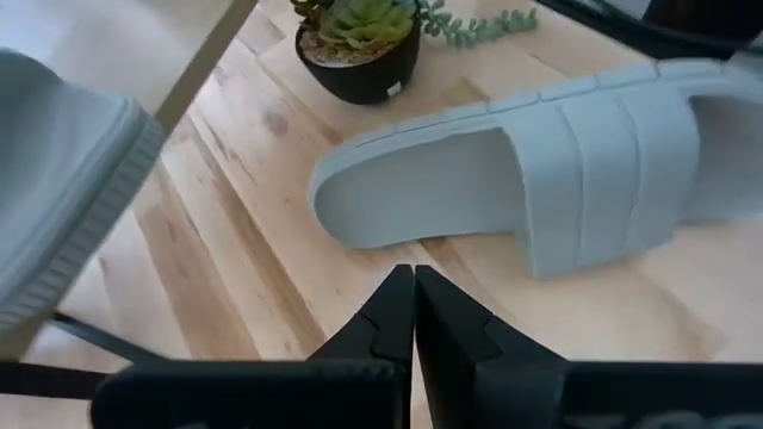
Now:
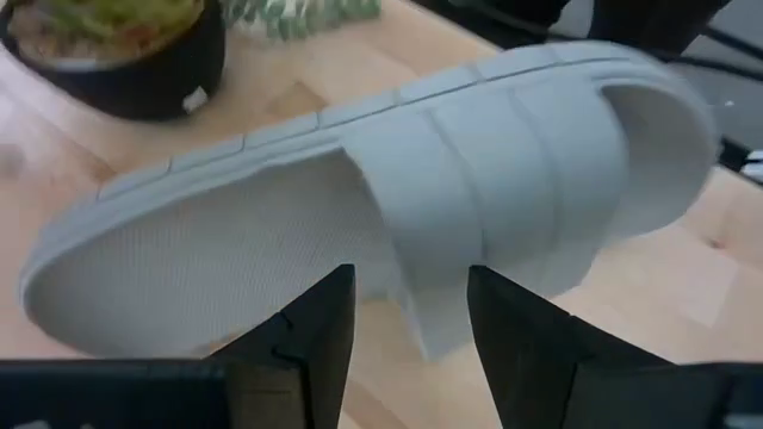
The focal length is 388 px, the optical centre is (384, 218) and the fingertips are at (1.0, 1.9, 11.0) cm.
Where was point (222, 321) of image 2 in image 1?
[416, 230]
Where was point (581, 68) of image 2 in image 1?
[676, 82]
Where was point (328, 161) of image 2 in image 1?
[491, 134]
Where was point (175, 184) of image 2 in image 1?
[398, 140]
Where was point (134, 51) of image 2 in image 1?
[368, 57]
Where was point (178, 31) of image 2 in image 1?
[395, 44]
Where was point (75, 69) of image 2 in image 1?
[335, 67]
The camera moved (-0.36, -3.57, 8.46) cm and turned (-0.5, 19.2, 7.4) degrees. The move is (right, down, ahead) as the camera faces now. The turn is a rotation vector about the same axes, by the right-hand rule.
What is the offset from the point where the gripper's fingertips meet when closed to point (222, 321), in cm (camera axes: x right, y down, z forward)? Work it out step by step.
Match in image 1: (416, 230)
Lens distortion: small
Corrected for the turn = (416, 230) rotated by (0.5, -19.2, -7.4) degrees = (285, 231)
Parallax in y = 231 - 321 = -90 px
Pixels from centre = 231 - 218 = 13 px
Depth = (focal length × move down - pixels from centre × move ahead) / parallax = (388 × (-3.57) - 13 × 8.46) / (-90) = (-1385.16 - 109.98) / (-90) = -1495.14 / (-90) = 16.6 cm
Right of the camera = (x - centre x) × depth / focal length = (222 - 384) × 16.6 / 388 = -6.9 cm
Down from the camera = (y - centre y) × depth / focal length = (321 - 218) × 16.6 / 388 = 4.4 cm
From the fingertips = (right, down, depth) - fingertips = (-6.9, 4.4, 16.6) - (1.0, 1.9, 11.0) = (-7.9, 2.5, 5.6) cm
Between the fingers? no
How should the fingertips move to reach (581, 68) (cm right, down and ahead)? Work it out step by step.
Match in image 1: (676, 82)
Lens distortion: small
Corrected for the turn = (676, 82) rotated by (0.5, -19.2, -7.4) degrees = (493, 76)
Parallax in x = 493 - 581 = -88 px
Pixels from centre = 493 - 384 = 109 px
Depth = (focal length × move right - pixels from centre × move ahead) / parallax = (388 × (-0.36) - 109 × 8.46) / (-88) = (-139.68 - 922.14) / (-88) = -1061.82 / (-88) = 12.1 cm
Right of the camera = (x - centre x) × depth / focal length = (581 - 384) × 12.1 / 388 = 6.1 cm
Down from the camera = (y - centre y) × depth / focal length = (68 - 218) × 12.1 / 388 = -4.7 cm
From the fingertips = (right, down, depth) - fingertips = (6.1, -4.7, 12.1) - (1.0, 1.9, 11.0) = (5.1, -6.6, 1.1) cm
Between the fingers? no
